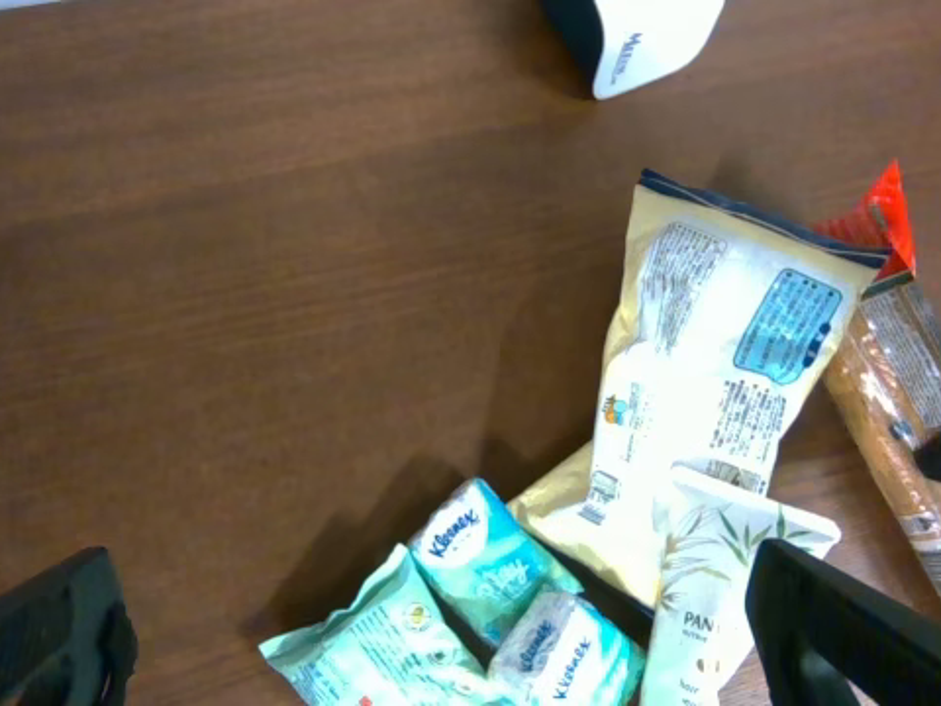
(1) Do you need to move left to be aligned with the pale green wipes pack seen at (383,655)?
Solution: yes
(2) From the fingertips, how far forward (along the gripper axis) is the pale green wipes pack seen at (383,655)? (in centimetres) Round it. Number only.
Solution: 13
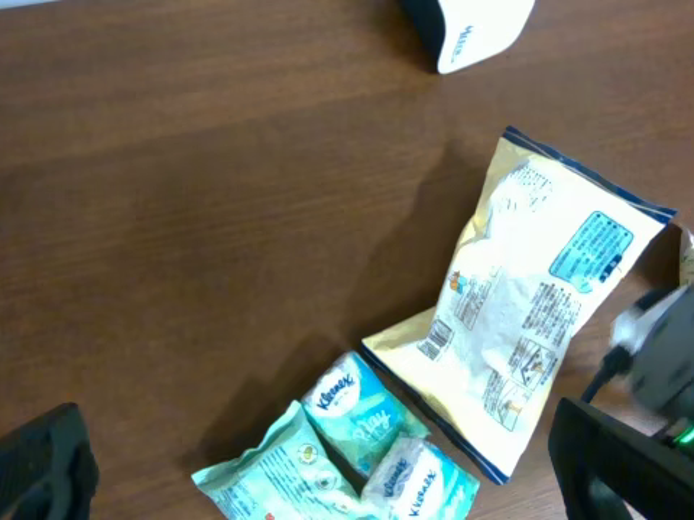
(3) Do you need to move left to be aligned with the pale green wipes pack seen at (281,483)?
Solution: yes
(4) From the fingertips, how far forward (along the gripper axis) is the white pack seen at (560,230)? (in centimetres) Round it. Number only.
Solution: 24
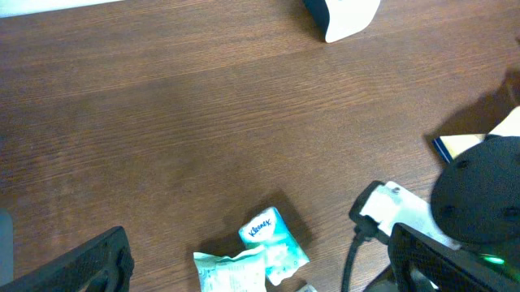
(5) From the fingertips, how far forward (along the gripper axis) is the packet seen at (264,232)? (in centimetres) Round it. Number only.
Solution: 16
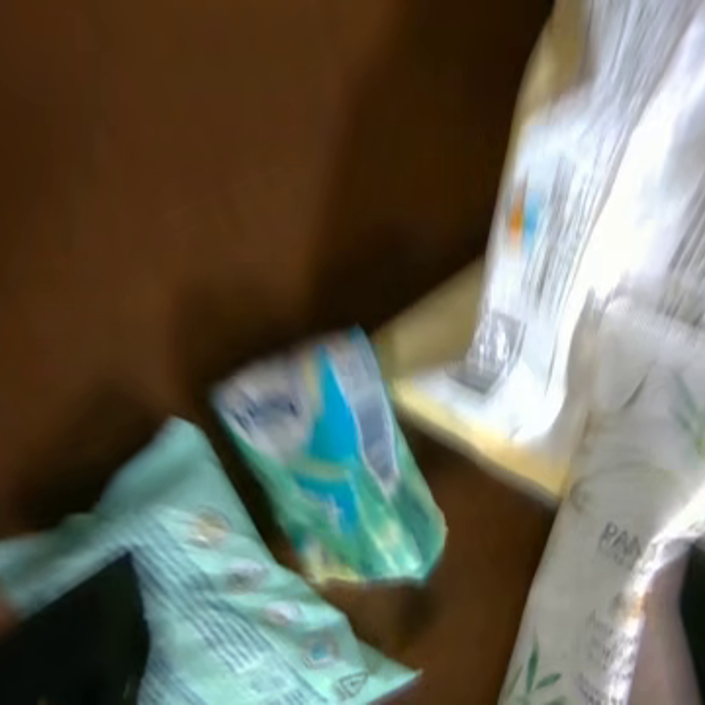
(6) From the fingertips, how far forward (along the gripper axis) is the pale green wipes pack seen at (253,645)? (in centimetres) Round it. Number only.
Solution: 7
